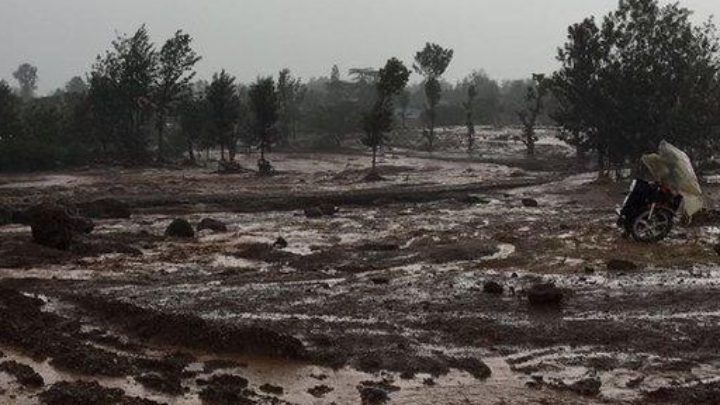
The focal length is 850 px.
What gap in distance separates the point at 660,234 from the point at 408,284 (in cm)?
633

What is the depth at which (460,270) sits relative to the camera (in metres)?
12.0

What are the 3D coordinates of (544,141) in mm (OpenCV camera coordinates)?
(13961, -4697, 67073)

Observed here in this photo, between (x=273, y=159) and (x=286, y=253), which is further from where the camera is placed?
(x=273, y=159)

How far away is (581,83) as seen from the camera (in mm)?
33040

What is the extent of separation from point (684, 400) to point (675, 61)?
29068mm

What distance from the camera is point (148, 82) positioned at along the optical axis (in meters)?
49.7

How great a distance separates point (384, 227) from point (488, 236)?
293 cm

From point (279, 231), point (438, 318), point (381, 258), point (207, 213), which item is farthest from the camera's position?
point (207, 213)

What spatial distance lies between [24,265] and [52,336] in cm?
526

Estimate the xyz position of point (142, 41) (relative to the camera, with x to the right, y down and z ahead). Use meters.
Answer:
(-13.24, -9.84, 50.38)

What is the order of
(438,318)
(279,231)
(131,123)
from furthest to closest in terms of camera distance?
(131,123) > (279,231) > (438,318)

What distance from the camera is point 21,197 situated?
87.7 ft

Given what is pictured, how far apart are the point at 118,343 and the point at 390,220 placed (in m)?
12.8

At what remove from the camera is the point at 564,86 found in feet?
109

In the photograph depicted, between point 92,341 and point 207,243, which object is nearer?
point 92,341

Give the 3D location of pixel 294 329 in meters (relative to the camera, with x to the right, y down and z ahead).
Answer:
(-0.63, 1.20, 8.01)

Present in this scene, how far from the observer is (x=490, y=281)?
10196 millimetres

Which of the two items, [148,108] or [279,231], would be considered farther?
[148,108]

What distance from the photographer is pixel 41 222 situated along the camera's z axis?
14.0 m

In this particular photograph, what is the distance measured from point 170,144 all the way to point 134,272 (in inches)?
1824

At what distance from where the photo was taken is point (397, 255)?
13.6 m

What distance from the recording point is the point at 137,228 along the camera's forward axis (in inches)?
705
